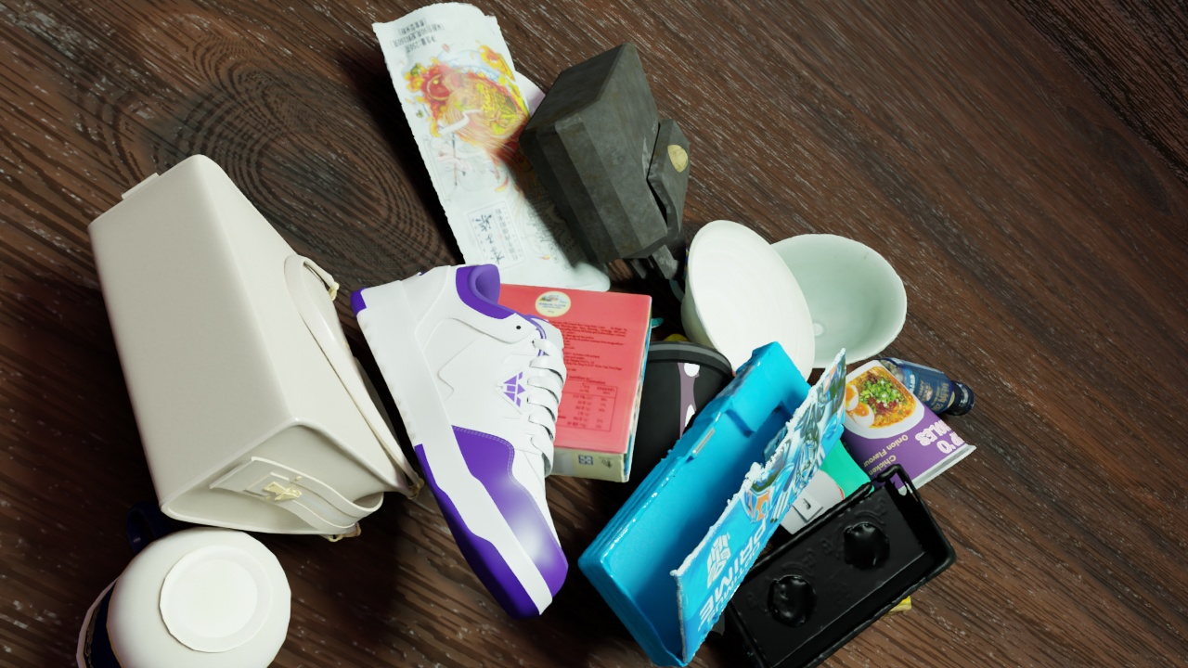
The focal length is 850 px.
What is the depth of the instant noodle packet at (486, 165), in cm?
72.3
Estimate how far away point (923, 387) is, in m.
0.946
